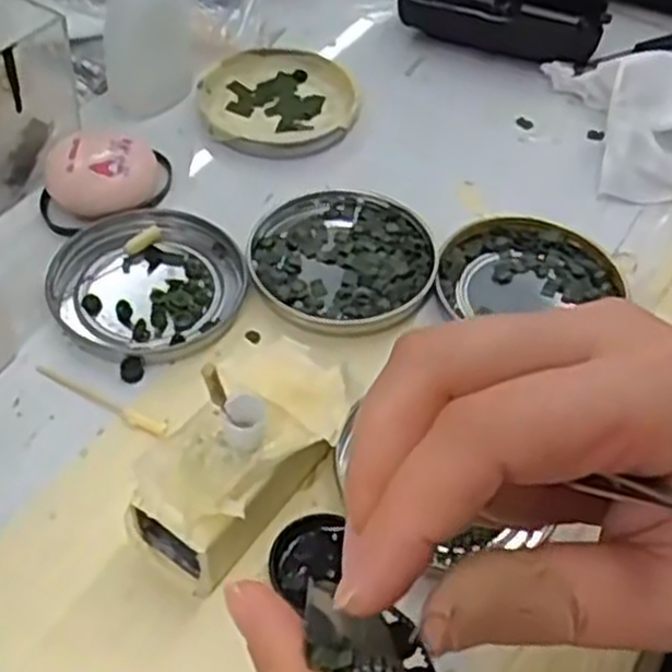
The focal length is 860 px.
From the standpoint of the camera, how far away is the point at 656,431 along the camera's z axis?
0.164 meters

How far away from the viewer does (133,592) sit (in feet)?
0.900

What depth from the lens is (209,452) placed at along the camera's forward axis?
0.892 ft

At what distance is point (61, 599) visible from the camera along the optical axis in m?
0.271

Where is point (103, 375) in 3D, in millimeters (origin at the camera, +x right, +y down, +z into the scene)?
(-90, 15, 328)

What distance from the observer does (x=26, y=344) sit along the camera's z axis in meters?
0.334

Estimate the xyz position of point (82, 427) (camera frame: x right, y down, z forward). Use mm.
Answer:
(-94, 34, 313)

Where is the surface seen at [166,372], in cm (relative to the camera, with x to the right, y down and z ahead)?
(-6.6, 1.4, 33.0)

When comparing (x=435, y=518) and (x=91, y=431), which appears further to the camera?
(x=91, y=431)

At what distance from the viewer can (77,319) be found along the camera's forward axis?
345mm

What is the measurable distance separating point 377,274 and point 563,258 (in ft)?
0.274

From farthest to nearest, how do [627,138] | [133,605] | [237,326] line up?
[627,138]
[237,326]
[133,605]

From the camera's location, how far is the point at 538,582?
0.164 metres

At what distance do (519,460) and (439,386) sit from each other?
2.4cm

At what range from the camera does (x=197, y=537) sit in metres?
0.255

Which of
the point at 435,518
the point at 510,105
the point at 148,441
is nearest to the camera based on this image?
the point at 435,518

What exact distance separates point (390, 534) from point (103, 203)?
257 millimetres

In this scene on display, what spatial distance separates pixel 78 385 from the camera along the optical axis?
325mm

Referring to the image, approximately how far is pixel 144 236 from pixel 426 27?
214 mm

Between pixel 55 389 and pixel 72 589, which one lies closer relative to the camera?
pixel 72 589

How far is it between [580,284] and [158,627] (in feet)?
0.729

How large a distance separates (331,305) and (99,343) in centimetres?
9.5

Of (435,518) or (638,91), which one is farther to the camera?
(638,91)
